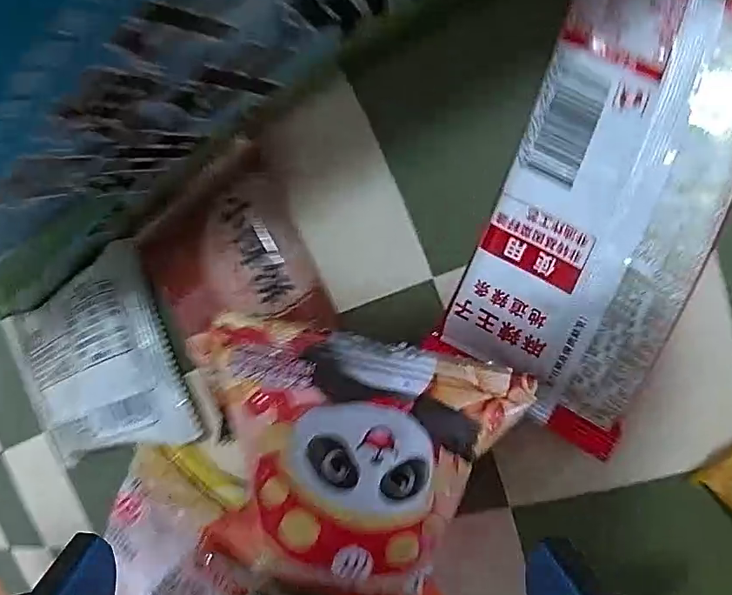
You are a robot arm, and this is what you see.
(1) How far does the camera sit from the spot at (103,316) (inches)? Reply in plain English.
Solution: The estimated depth of the spot at (103,316) from the camera is 7.1 inches.
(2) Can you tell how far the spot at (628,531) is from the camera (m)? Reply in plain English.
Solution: The spot at (628,531) has a depth from the camera of 0.119 meters.
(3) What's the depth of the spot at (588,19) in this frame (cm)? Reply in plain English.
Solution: Along the camera's viewing axis, the spot at (588,19) is 10.6 centimeters out.
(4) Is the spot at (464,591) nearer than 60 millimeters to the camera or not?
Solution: no
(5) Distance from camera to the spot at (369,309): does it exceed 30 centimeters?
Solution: no
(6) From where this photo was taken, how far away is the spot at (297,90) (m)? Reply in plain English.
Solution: Relative to the camera, the spot at (297,90) sits at a depth of 0.134 meters.
